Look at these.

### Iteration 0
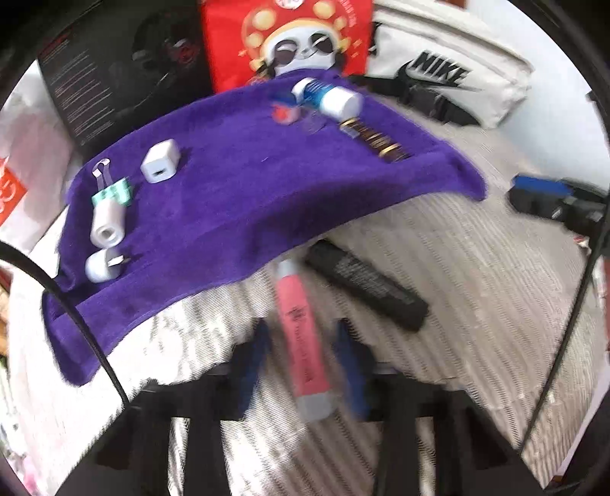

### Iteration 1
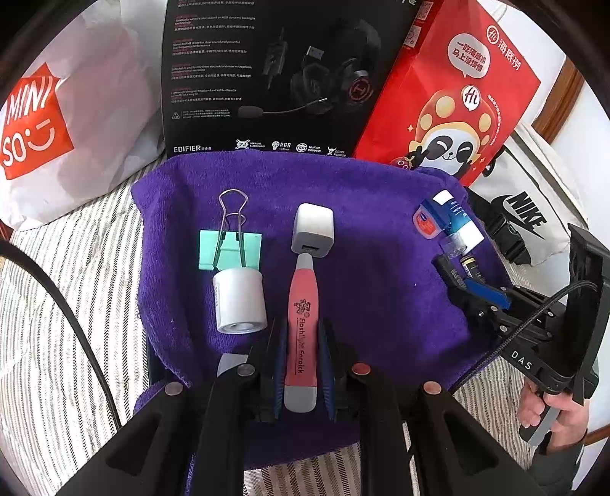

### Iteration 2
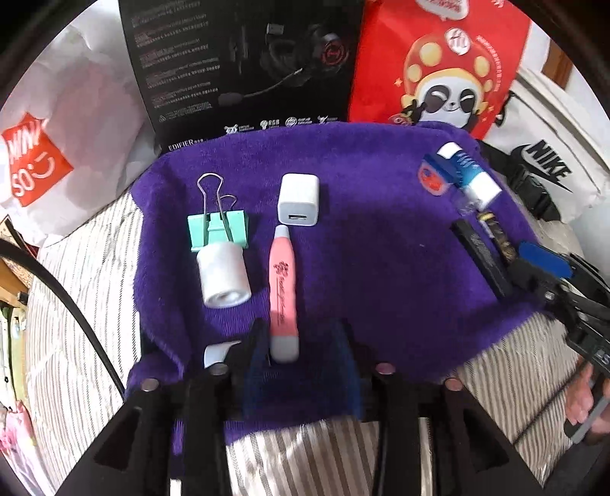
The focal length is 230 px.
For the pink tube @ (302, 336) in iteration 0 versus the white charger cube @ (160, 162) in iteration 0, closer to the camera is the pink tube.
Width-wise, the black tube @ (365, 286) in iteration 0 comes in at 0.02 m.
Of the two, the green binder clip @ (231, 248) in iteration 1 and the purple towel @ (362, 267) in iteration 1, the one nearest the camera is the green binder clip.
